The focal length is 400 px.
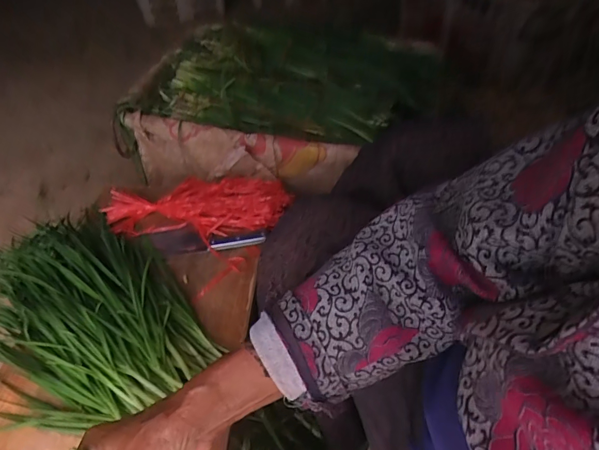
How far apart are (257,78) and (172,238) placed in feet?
1.203

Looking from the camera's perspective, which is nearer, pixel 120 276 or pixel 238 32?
pixel 120 276

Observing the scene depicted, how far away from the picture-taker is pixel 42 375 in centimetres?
56.6

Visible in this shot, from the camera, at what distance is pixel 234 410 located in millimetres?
322

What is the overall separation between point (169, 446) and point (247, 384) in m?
0.069

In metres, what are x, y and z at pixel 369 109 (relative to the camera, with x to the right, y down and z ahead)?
(0.138, -0.226, 0.791)

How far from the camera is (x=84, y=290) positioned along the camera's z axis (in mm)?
605

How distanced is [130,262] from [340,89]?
50.6cm

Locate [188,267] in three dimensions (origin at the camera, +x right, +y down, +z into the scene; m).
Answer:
(-0.190, 0.072, 0.693)

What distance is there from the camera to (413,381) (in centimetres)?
35.9

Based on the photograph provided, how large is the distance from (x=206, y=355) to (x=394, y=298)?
1.100 ft

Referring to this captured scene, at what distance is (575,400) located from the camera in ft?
0.708

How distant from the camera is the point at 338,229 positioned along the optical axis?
440 millimetres

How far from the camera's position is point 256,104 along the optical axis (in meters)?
0.854

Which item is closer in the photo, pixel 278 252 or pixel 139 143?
pixel 278 252

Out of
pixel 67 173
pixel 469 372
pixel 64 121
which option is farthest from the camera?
pixel 64 121

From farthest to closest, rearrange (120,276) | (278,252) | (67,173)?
(67,173), (120,276), (278,252)

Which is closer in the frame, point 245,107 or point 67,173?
point 245,107

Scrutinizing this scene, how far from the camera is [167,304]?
614 mm

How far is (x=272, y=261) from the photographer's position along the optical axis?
1.634 ft

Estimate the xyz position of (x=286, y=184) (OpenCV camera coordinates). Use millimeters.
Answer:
(-27, -81, 822)

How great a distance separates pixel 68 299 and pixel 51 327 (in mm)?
44

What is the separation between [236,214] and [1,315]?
40.6 centimetres
